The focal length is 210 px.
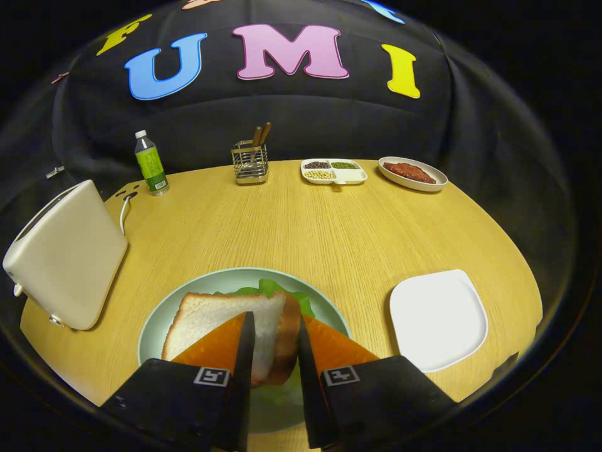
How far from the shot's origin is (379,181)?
470 millimetres

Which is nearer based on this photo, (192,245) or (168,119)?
(192,245)

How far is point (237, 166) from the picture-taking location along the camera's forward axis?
1.468ft

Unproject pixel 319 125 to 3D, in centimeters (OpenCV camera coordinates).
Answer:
(6.7, -36.3, 58.0)

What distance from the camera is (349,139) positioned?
24.27 inches

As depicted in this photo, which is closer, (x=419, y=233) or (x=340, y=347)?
(x=340, y=347)

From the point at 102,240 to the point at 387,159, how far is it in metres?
0.693

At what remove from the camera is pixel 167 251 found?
0.265m

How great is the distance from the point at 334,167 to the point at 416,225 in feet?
0.890

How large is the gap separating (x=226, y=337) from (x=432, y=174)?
2.089ft

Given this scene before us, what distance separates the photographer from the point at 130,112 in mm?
424

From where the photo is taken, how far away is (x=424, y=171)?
52.2cm

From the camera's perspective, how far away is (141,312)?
170mm

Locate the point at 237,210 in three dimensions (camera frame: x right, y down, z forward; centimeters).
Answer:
(-11.6, -3.3, 36.2)

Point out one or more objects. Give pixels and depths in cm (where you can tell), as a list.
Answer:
- white square plate [437, 320]: 17.0 cm
- pale green plate [158, 326]: 13.6 cm
- wire utensil holder [249, 164]
- divided dish [335, 171]: 47.2 cm
- oval dish [412, 172]: 47.3 cm
- cream toaster [68, 253]

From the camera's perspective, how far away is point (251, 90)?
1.570ft

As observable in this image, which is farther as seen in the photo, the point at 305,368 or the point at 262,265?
the point at 262,265

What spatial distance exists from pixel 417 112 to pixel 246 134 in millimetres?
628
